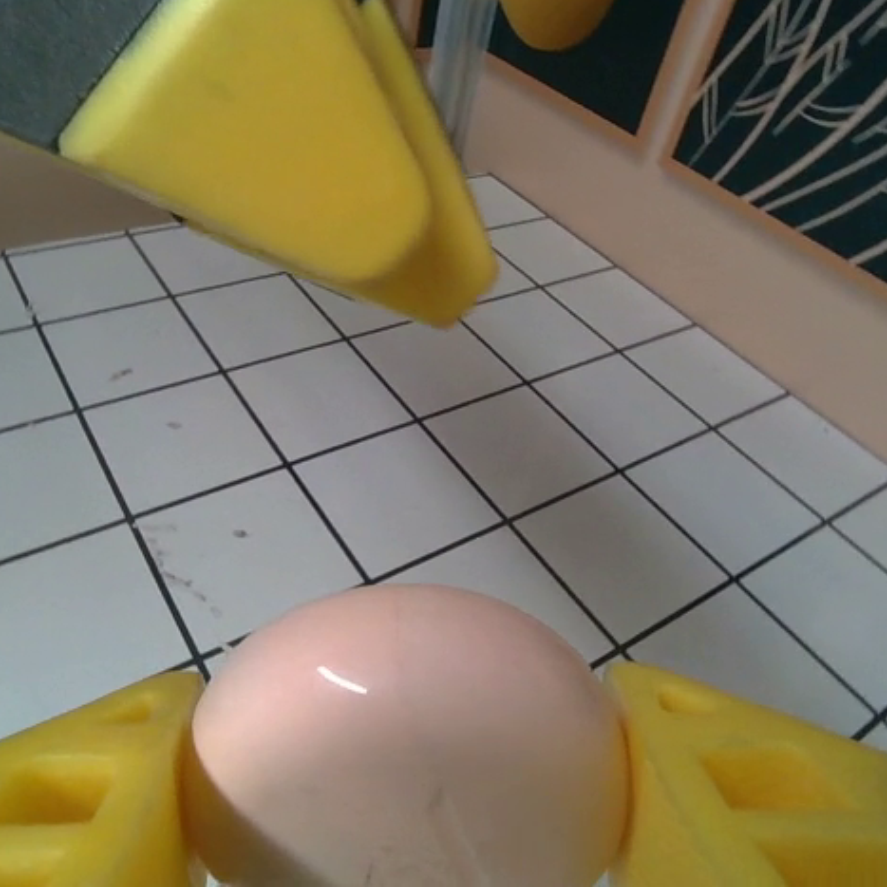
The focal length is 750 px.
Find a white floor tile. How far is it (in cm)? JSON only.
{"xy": [724, 502], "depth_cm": 50.1}
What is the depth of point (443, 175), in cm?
9.5
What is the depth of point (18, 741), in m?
0.073
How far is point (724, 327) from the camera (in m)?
0.637
